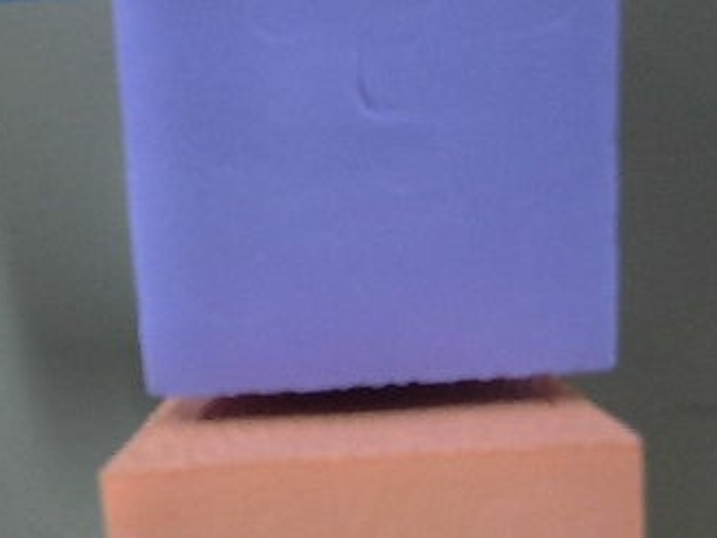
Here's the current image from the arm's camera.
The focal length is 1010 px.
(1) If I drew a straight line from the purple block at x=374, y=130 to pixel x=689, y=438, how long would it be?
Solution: 10.9 cm
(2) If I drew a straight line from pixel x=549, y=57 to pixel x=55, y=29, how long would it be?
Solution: 10.3 cm
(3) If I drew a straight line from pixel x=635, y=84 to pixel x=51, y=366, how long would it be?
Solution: 11.5 cm
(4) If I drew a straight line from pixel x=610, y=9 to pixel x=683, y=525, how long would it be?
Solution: 11.4 cm
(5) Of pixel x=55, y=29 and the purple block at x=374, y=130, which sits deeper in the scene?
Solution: pixel x=55, y=29
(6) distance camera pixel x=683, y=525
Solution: 18.8 cm
